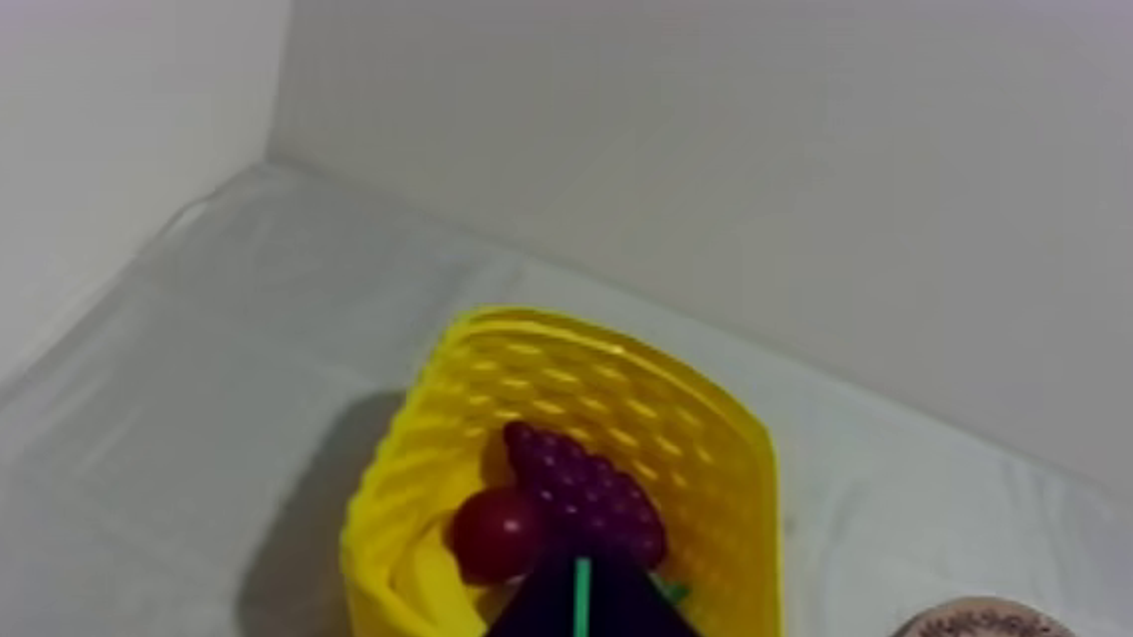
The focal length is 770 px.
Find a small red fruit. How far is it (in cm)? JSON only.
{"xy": [498, 534], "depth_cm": 38.2}
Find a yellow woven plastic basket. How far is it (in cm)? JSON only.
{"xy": [530, 365], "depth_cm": 43.6}
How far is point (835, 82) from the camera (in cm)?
56.6
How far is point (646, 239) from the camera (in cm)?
67.9
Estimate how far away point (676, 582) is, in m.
0.415
